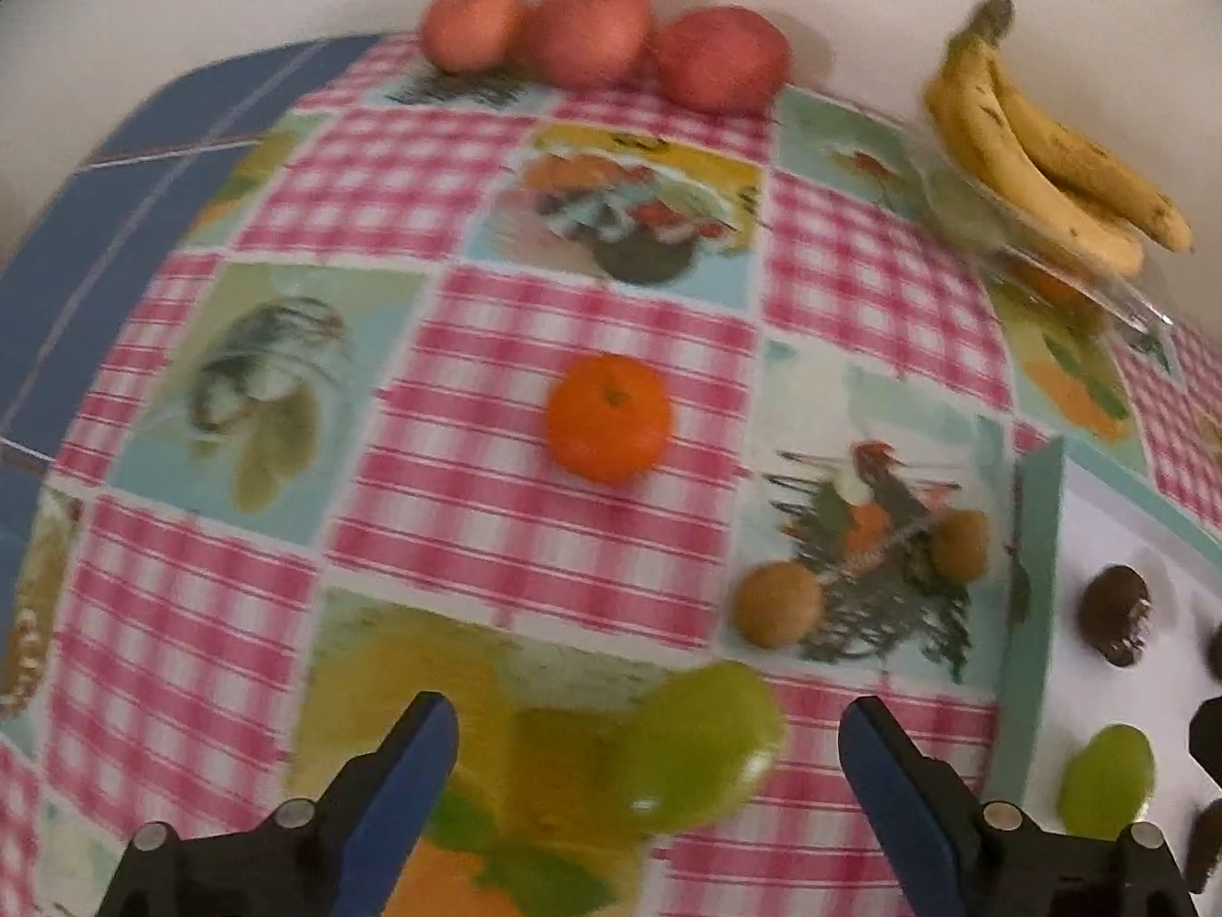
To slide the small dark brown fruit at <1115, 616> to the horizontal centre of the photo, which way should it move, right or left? left
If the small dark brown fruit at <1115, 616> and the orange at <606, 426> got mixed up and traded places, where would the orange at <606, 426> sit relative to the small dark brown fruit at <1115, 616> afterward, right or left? right
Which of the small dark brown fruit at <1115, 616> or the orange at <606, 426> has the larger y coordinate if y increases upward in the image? the orange
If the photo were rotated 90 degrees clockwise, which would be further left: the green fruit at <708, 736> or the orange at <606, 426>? the green fruit
